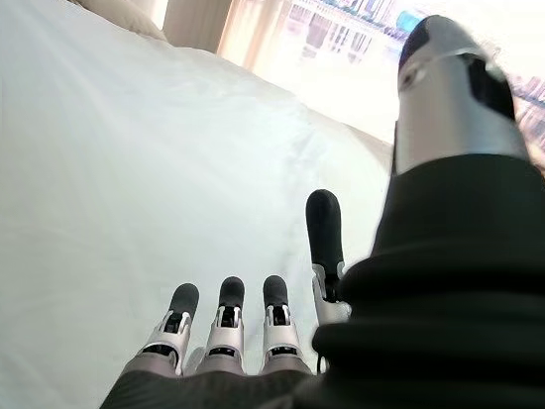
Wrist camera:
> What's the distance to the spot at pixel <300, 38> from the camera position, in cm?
274.4
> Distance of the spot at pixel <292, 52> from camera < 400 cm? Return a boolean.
True
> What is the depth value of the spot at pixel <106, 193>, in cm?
27.6
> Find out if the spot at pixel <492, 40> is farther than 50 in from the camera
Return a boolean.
True
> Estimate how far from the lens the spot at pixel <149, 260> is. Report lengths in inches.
9.9
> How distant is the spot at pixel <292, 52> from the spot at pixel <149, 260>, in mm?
2964
